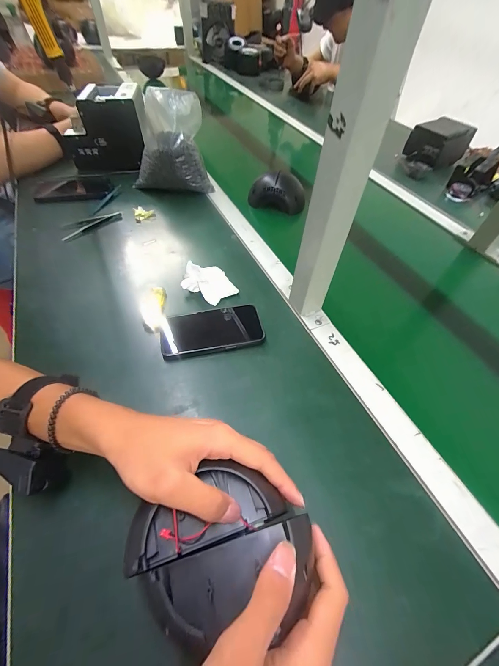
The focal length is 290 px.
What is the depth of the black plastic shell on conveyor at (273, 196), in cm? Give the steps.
Edge pixels: (248, 194), (305, 194)
Actual span parallel to the image plane ≈ 12.6 cm
Apparent span = 305 − 248 = 57 px
Depth = focal length × actual span / apparent span = 290 × 12.6 / 57 = 64.1 cm
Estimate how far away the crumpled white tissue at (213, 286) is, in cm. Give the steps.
Edge pixels: (187, 263), (238, 293)
Actual span parallel to the image plane ≈ 9.6 cm
Apparent span = √((238 − 187)² + (293 − 263)²) = 59 px
Depth = focal length × actual span / apparent span = 290 × 9.6 / 59 = 47.2 cm
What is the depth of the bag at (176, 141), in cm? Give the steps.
Edge pixels: (173, 89), (173, 191)
Actual span parallel to the image plane ≈ 22.4 cm
Apparent span = 191 − 89 = 102 px
Depth = focal length × actual span / apparent span = 290 × 22.4 / 102 = 63.7 cm
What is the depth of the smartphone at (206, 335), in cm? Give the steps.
Edge pixels: (159, 340), (260, 322)
Actual span parallel to the image plane ≈ 15.0 cm
Apparent span = √((260 − 159)² + (340 − 322)²) = 103 px
Depth = focal length × actual span / apparent span = 290 × 15.0 / 103 = 42.2 cm
